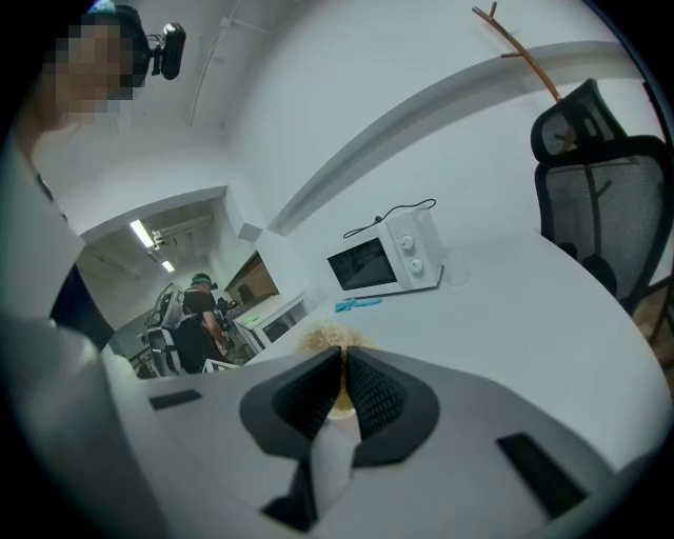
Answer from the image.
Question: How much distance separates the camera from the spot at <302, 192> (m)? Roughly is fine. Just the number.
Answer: 1.1

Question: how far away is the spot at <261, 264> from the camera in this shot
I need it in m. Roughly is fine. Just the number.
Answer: 2.4

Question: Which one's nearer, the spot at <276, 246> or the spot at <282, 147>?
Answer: spot at <282, 147>

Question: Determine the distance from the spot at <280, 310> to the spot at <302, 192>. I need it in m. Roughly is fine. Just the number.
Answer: 0.9

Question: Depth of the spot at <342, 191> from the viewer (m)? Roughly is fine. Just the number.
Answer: 1.0

